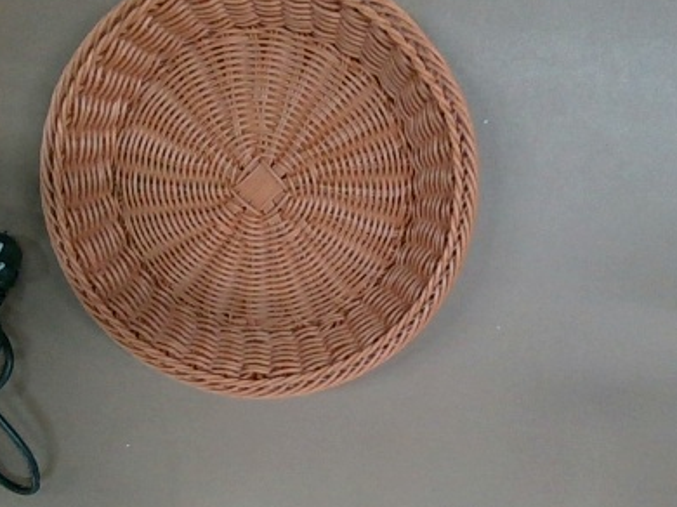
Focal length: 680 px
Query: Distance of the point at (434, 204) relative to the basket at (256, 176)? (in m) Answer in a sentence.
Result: From the basket at (256, 176) to the point at (434, 204) it is 0.128 meters.
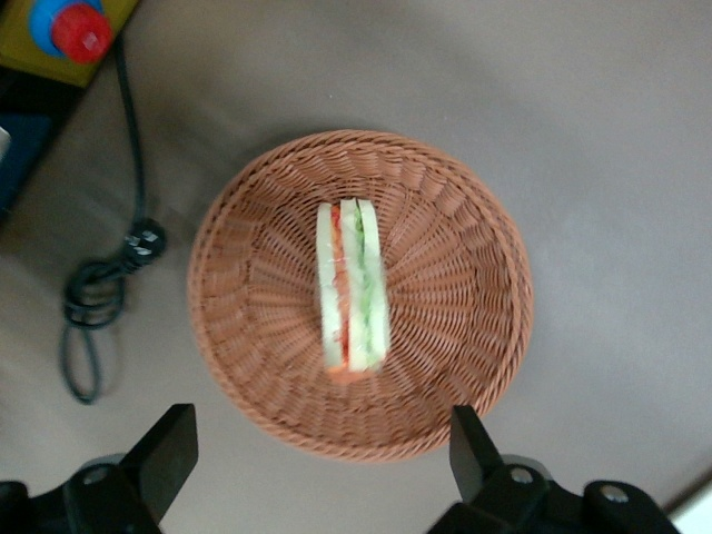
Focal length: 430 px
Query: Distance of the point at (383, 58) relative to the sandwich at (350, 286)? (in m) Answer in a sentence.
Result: From the sandwich at (350, 286) to the point at (383, 58) it is 0.202 meters.
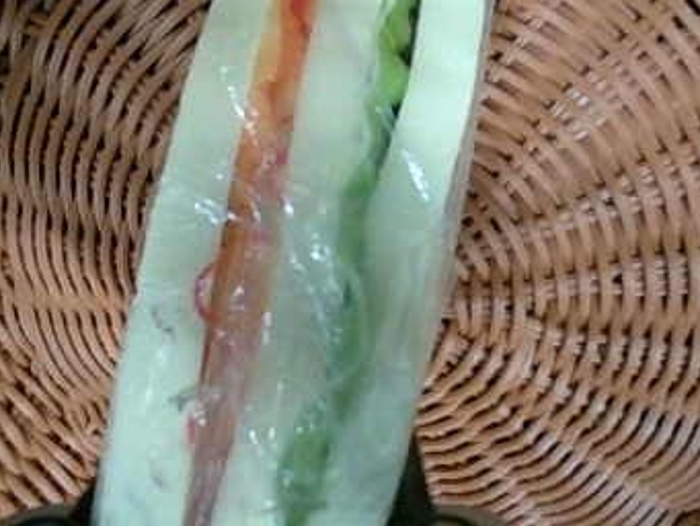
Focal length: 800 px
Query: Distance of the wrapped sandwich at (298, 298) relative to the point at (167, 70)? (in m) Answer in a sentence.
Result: From the point at (167, 70) to the wrapped sandwich at (298, 298) it is 0.094 meters.
